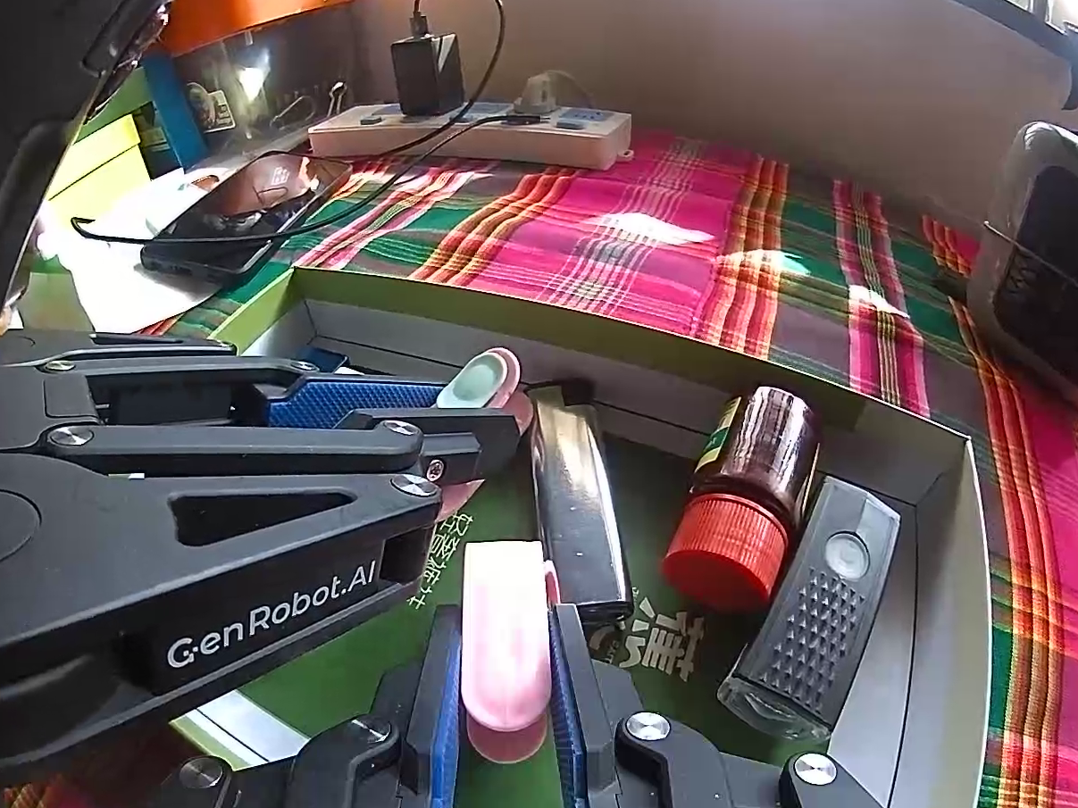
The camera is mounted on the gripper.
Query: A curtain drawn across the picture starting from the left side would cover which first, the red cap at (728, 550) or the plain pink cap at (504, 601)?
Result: The plain pink cap
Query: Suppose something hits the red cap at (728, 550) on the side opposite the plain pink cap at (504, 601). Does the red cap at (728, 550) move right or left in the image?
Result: Left
